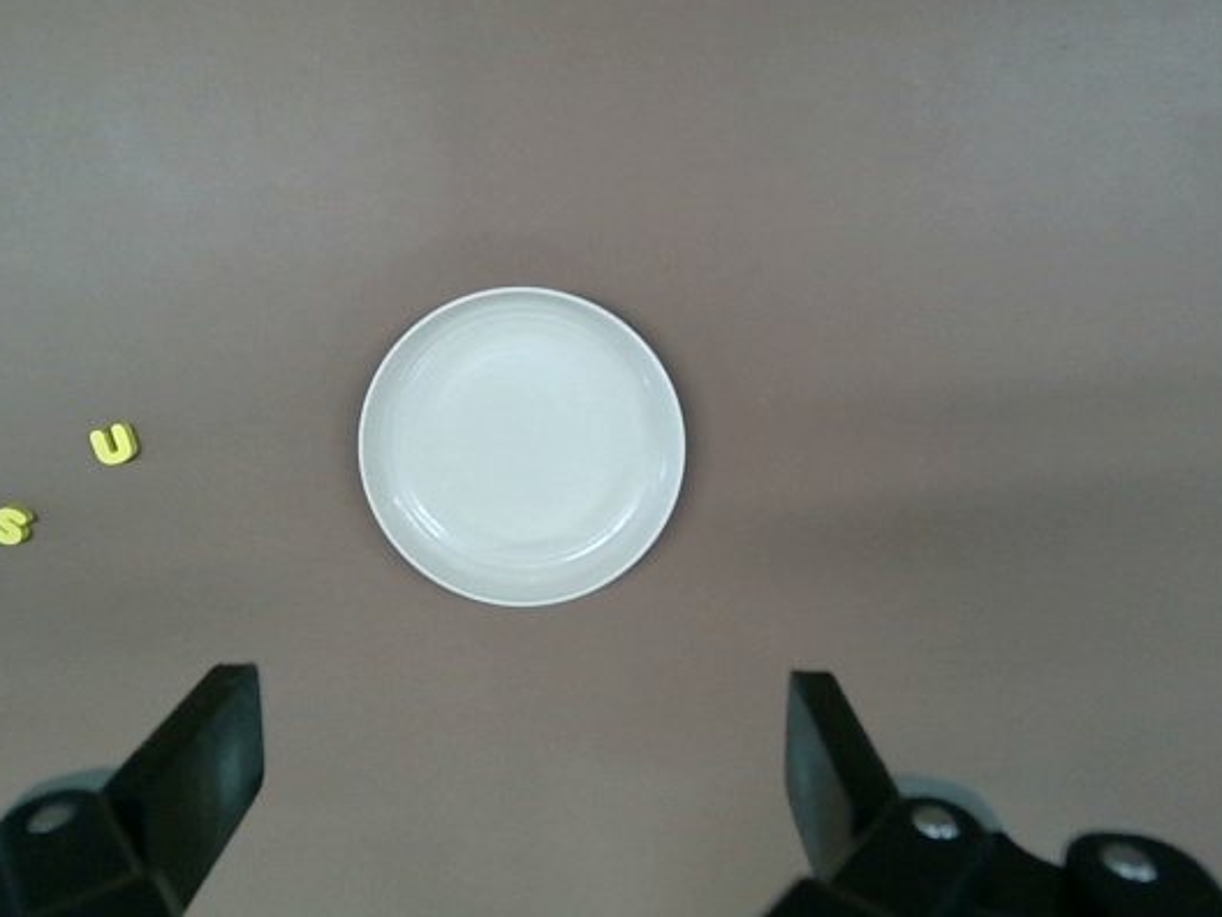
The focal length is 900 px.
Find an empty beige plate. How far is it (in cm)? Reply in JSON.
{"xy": [521, 448], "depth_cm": 56.5}
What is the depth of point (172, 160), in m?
0.548
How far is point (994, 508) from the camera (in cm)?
57.3
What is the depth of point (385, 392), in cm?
54.9
